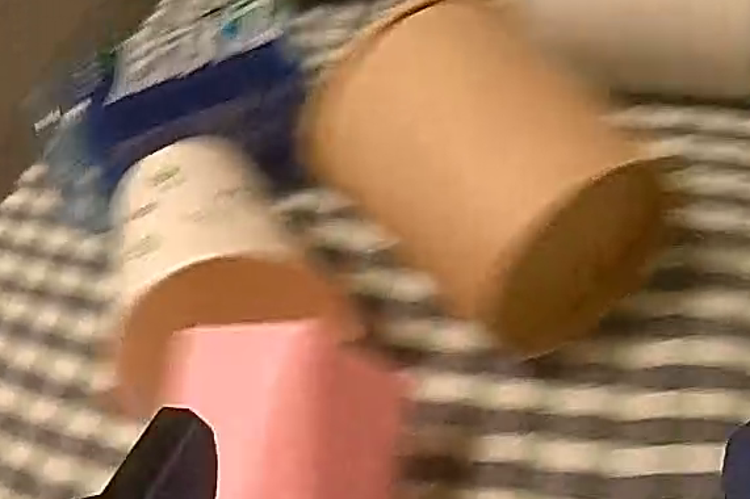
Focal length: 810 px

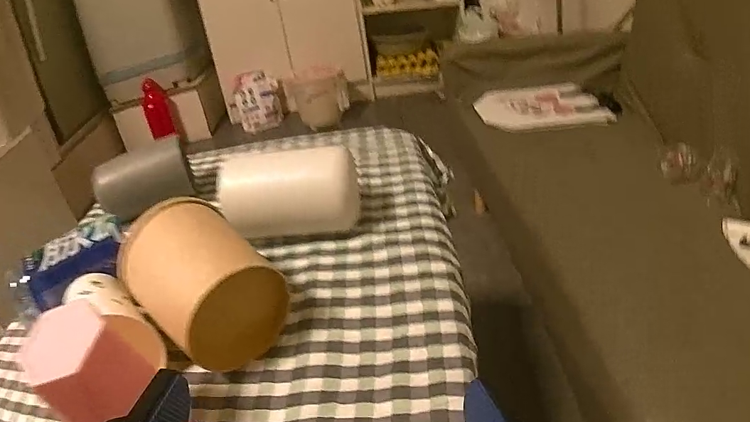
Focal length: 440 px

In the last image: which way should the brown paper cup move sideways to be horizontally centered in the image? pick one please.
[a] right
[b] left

[a] right

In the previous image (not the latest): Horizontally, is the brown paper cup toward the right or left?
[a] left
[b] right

[b] right

